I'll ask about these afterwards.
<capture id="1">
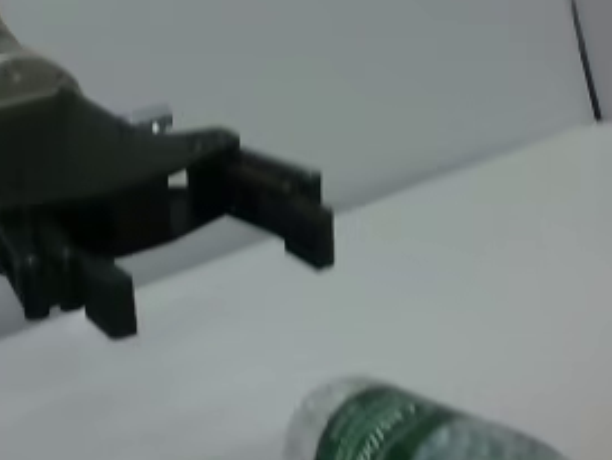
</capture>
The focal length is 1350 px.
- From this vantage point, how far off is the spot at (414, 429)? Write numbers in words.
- Fifty-one centimetres.
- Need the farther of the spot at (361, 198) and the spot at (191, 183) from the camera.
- The spot at (361, 198).
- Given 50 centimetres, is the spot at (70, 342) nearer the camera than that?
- No.
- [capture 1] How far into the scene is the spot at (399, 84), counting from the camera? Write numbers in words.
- Ninety-seven centimetres.
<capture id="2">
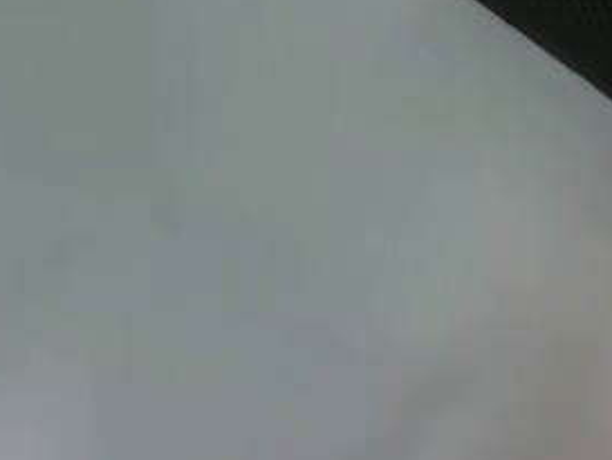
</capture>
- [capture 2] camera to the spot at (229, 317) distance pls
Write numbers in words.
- Twenty-four centimetres.
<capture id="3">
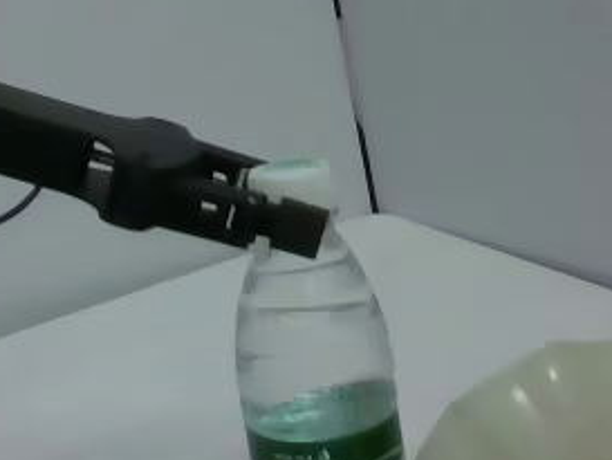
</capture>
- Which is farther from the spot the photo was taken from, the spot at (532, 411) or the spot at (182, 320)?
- The spot at (182, 320).
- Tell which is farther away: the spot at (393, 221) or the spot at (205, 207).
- The spot at (393, 221).
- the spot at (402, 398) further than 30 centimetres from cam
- Yes.
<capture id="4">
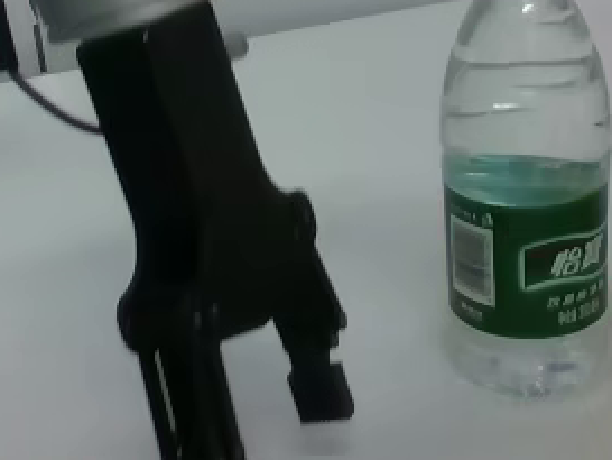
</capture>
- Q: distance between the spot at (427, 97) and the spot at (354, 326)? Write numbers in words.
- Twenty-six centimetres.
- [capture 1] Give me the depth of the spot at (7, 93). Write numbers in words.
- Forty-seven centimetres.
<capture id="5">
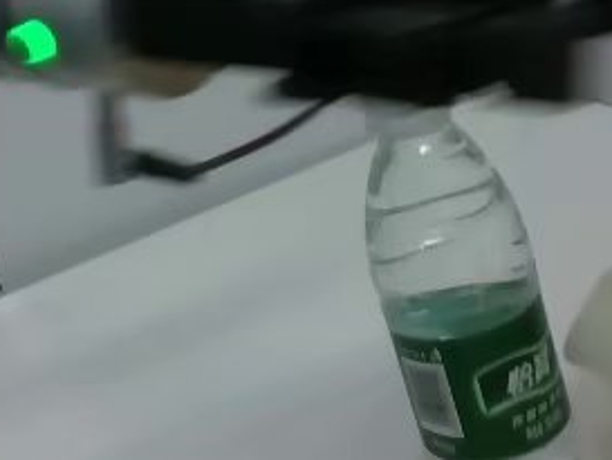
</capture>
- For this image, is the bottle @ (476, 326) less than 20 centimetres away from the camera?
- No.
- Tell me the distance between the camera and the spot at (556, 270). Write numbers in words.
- Seventy-two centimetres.
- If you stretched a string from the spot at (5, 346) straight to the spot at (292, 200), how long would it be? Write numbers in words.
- Twenty-two centimetres.
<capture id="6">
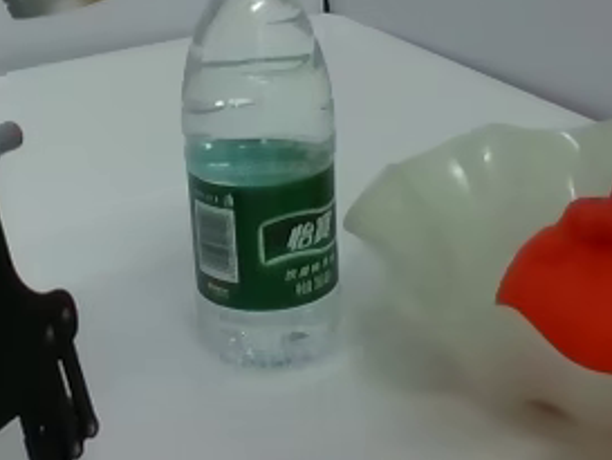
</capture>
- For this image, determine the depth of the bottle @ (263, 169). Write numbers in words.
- Fifty-one centimetres.
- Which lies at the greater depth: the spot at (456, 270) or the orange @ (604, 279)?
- The spot at (456, 270).
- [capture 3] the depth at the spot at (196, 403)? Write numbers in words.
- Seventy-six centimetres.
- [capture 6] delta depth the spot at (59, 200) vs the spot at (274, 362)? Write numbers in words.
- Eighteen centimetres.
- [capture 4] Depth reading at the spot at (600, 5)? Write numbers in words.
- Ninety-three centimetres.
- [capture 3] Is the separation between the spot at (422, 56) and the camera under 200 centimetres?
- Yes.
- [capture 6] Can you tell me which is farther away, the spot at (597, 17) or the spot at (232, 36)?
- The spot at (597, 17).
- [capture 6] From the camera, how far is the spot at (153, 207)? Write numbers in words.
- Seventy-one centimetres.
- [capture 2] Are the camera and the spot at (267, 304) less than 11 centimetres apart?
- No.
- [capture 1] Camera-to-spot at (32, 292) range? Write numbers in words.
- Forty-four centimetres.
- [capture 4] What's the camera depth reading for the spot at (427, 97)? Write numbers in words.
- Eighty centimetres.
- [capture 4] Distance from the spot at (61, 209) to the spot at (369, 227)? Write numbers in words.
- Sixteen centimetres.
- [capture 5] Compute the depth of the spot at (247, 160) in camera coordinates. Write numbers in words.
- Ninety-eight centimetres.
